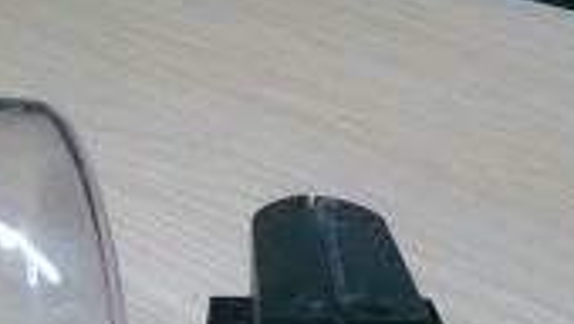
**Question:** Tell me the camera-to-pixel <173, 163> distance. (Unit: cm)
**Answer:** 37.3 centimeters

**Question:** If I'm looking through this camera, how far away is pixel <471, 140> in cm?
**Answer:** 37.7 centimeters

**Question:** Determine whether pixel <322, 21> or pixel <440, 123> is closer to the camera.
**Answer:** pixel <440, 123>

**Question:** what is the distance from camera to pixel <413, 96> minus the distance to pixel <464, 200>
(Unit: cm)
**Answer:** 6.7 centimeters

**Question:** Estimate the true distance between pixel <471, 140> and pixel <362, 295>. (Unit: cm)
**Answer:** 30.3 centimeters

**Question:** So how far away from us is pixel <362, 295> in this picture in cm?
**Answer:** 8.6 centimeters

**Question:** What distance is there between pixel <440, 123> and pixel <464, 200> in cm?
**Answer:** 6.0 centimeters

